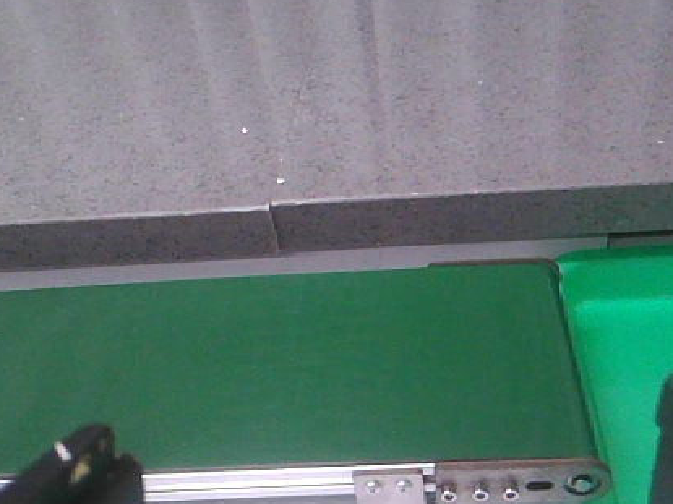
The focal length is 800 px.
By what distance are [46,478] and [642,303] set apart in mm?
510

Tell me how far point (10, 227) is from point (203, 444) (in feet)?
0.793

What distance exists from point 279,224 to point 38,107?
0.292m

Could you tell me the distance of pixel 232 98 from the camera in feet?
2.219

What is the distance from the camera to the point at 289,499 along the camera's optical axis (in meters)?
0.396

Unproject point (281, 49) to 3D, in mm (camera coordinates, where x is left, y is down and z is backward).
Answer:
(51, -190, -753)

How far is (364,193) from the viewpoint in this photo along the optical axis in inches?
20.82

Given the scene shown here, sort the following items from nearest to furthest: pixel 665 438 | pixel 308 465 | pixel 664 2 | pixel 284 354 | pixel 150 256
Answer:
1. pixel 665 438
2. pixel 308 465
3. pixel 284 354
4. pixel 150 256
5. pixel 664 2

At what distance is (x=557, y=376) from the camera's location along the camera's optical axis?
0.412 m

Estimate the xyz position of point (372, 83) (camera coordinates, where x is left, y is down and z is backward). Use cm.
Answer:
(-3.0, -14.1, -66.8)

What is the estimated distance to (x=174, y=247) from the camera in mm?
553

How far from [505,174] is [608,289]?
111 millimetres

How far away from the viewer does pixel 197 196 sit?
551 millimetres

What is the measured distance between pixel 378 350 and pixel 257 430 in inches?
3.19

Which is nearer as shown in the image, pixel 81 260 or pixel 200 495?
pixel 200 495

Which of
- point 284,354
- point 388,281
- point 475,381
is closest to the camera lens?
point 475,381

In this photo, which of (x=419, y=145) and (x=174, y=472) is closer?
(x=174, y=472)

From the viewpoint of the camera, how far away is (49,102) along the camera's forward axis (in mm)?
710

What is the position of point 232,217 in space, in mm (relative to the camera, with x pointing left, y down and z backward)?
(69, -23, -535)

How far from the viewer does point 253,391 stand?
1.411 ft

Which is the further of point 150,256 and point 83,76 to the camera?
point 83,76

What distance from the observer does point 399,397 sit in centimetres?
41.3

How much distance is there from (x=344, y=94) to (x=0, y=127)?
0.286m
